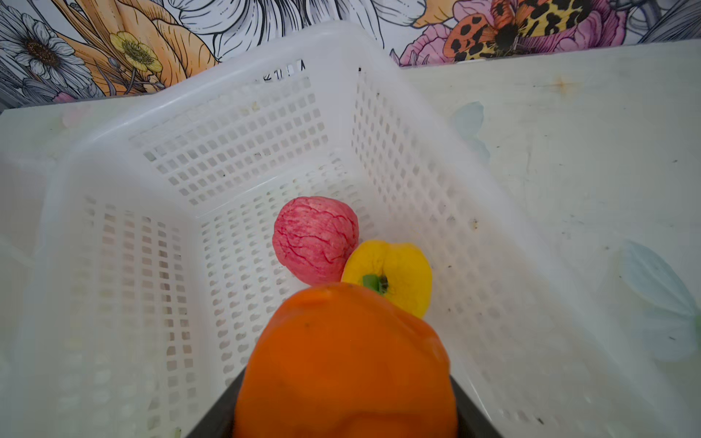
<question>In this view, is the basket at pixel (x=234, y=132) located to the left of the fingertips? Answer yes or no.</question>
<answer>Yes.</answer>
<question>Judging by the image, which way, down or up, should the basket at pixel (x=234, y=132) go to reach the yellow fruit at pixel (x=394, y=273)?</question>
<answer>Down.</answer>
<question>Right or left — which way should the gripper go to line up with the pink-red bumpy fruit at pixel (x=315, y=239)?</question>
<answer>Left.</answer>
